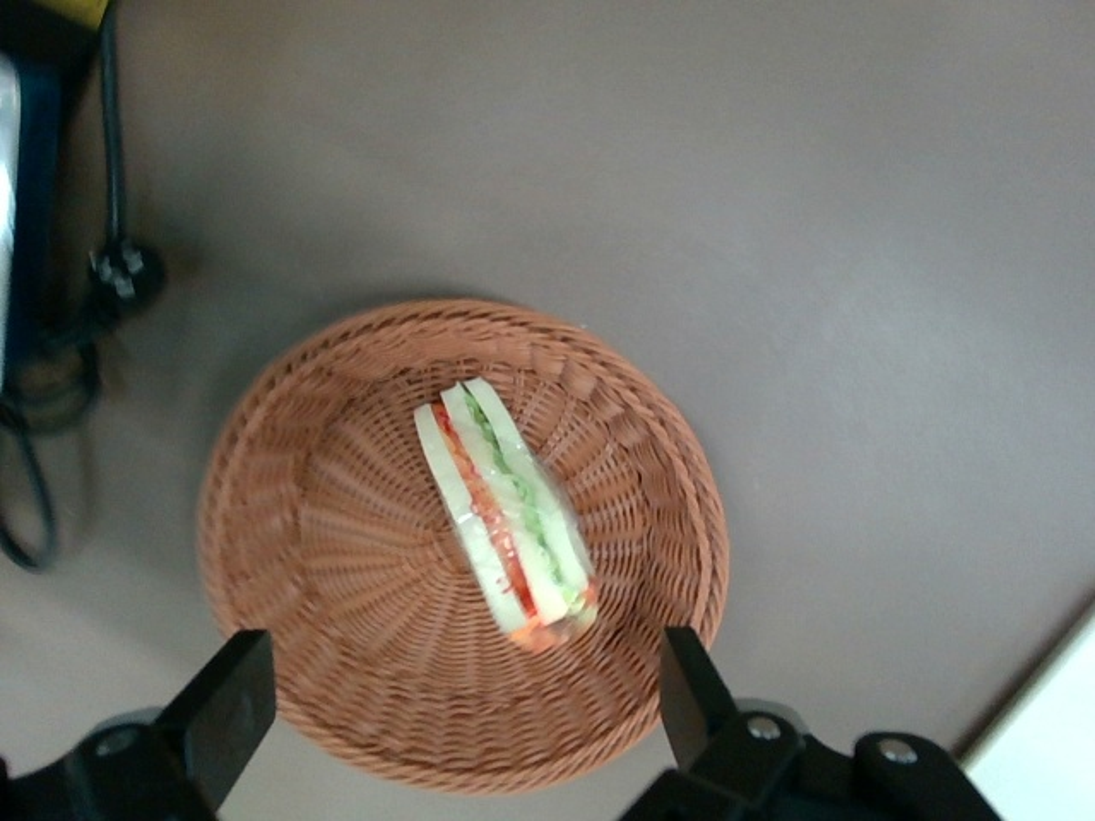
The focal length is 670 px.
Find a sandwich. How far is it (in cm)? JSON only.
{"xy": [507, 512], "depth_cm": 32.1}
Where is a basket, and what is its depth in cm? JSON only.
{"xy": [327, 686], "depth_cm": 40.9}
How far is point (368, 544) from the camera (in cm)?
40.7
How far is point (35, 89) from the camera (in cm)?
32.4
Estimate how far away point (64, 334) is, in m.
0.384
